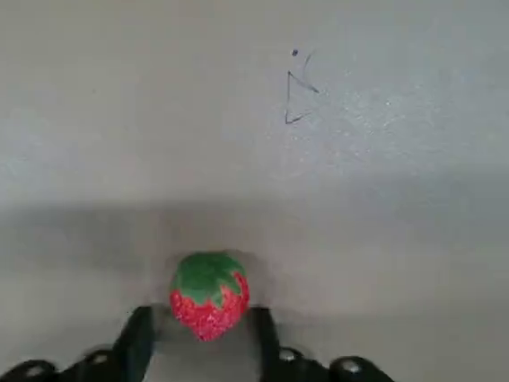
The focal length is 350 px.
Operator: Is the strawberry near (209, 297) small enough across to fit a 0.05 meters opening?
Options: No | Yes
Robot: Yes
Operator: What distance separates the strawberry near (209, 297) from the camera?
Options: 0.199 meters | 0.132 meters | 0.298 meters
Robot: 0.132 meters
